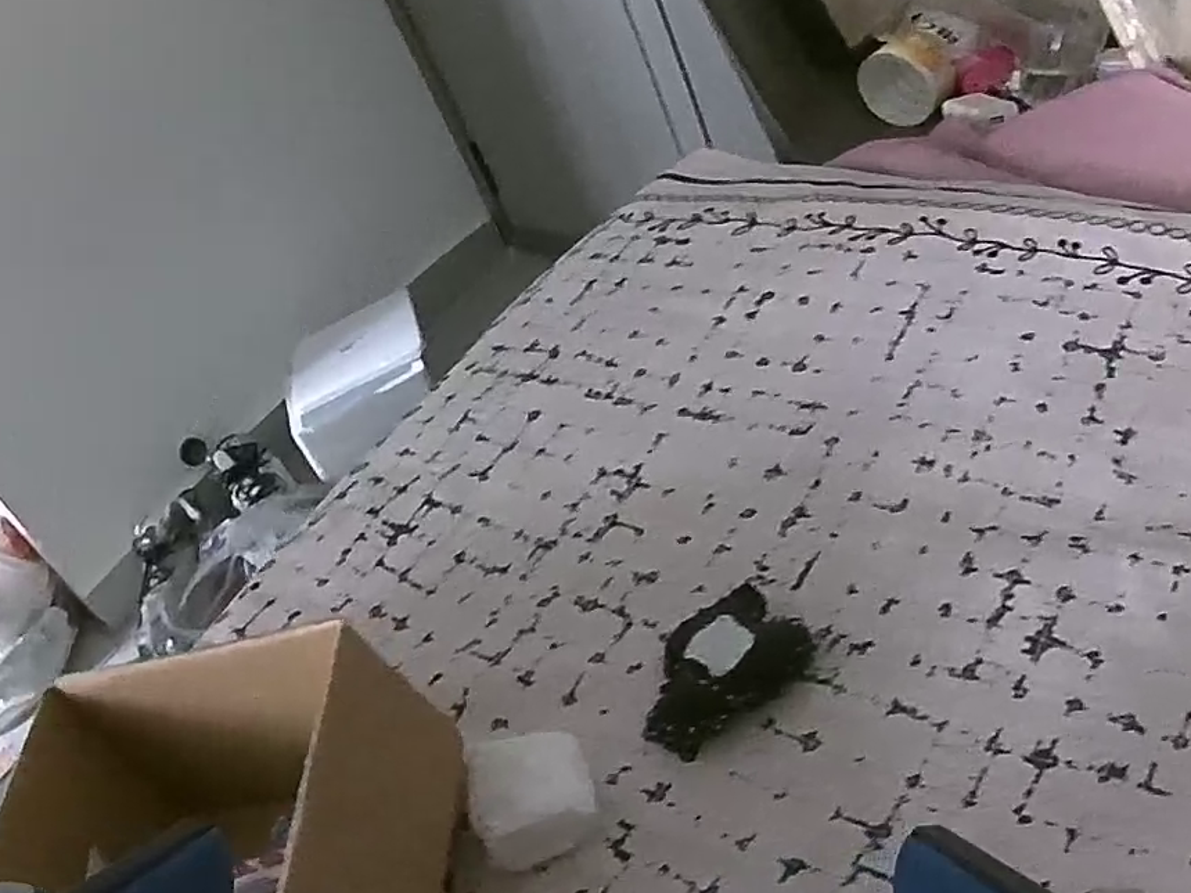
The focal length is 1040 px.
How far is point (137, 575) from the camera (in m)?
1.396
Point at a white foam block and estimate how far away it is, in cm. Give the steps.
Pixel: (532, 799)
Edges: (518, 734), (544, 866)
Size in the image = sqrt((544 - 518)^2 + (866 - 734)^2) = 135 px
Actual size: about 4.7 cm
Distance from the camera = focal length * actual size / size in the image = 1040 * 4.7 / 135 = 36.2 cm
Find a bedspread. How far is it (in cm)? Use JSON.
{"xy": [1155, 571], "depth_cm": 32.0}
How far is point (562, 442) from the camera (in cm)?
49.5
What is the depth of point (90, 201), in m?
1.199
